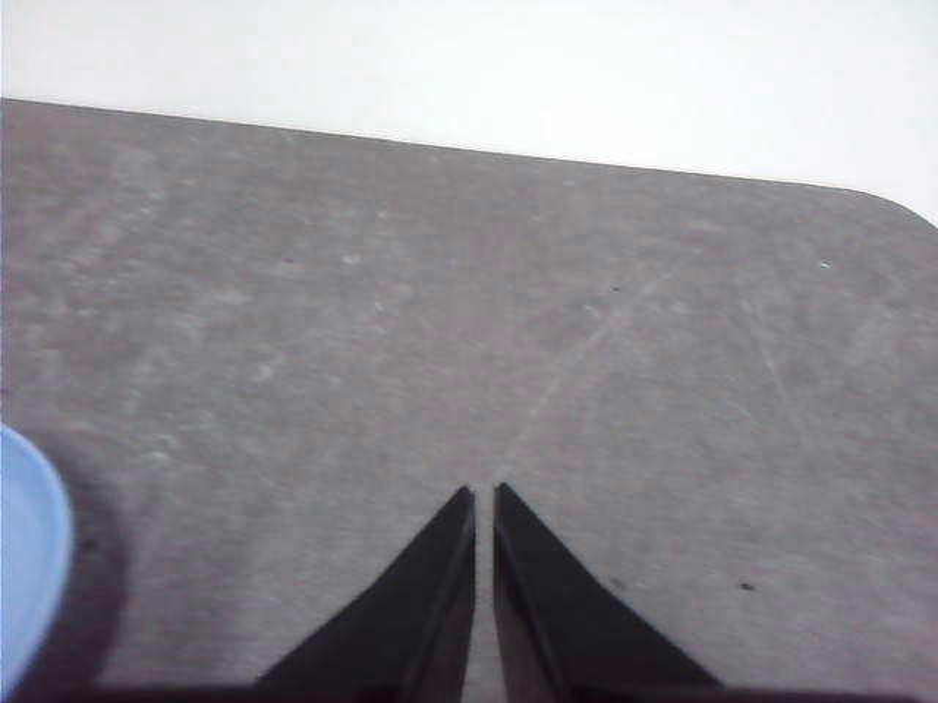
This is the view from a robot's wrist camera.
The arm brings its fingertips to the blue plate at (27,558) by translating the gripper 157 mm left, 77 mm down and 82 mm forward.
